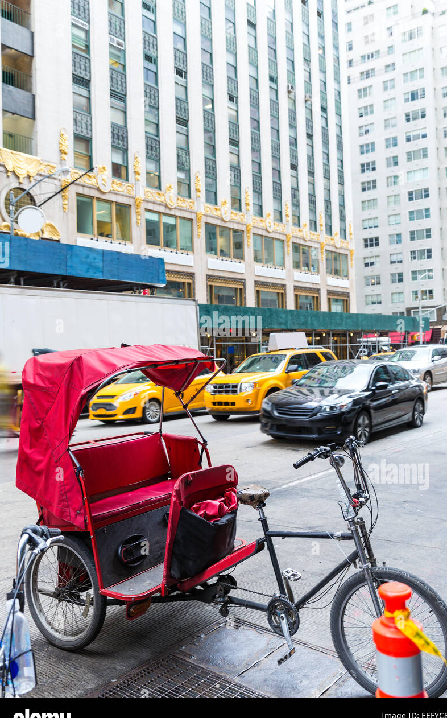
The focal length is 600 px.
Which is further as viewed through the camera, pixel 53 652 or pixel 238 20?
pixel 238 20

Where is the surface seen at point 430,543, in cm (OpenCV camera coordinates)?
(190, 169, 548)

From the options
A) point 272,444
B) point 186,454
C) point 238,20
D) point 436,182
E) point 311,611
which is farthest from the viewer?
point 436,182

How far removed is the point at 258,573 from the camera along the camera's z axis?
4951 millimetres

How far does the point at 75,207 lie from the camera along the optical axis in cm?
3021

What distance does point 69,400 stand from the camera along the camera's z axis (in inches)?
153

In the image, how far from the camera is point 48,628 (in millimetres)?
3963

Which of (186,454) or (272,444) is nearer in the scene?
(186,454)

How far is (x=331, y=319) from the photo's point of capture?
1766 inches

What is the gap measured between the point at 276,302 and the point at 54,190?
19377 millimetres

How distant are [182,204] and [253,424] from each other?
24243 mm

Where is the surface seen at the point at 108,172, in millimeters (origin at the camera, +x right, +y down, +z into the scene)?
(-6118, -9951, 31985)

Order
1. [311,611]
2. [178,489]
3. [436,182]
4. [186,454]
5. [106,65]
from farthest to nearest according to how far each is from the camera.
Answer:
1. [436,182]
2. [106,65]
3. [186,454]
4. [311,611]
5. [178,489]

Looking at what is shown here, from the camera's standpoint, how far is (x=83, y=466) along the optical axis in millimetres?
4584

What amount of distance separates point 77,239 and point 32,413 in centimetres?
2731

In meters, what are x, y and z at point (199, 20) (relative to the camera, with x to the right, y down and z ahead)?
(-1.55, -21.75, 38.35)

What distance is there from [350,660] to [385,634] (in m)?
1.33

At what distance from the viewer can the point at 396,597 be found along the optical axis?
2.09 meters

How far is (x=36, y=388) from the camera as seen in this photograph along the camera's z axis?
13.5 feet

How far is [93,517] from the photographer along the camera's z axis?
393 centimetres

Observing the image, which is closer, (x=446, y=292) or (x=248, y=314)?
(x=248, y=314)

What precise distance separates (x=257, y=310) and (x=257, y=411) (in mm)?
21779

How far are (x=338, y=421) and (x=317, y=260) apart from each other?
129ft
